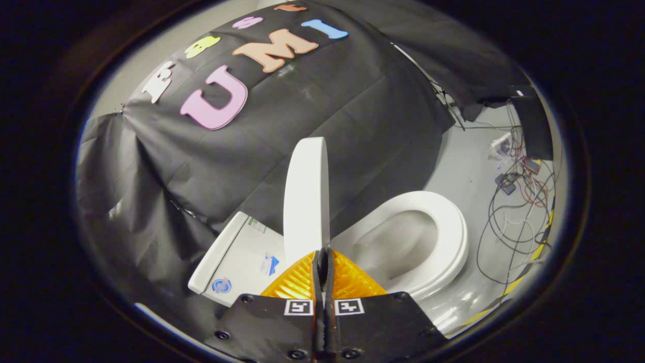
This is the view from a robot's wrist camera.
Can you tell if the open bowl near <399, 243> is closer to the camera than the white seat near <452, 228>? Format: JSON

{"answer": false}

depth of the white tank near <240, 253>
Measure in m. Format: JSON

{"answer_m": 0.338}

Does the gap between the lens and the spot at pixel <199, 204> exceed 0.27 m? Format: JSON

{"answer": true}

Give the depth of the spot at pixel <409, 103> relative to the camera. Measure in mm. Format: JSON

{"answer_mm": 690}

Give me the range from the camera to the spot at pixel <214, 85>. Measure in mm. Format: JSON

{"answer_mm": 508}

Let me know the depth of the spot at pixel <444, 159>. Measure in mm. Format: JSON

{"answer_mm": 820}

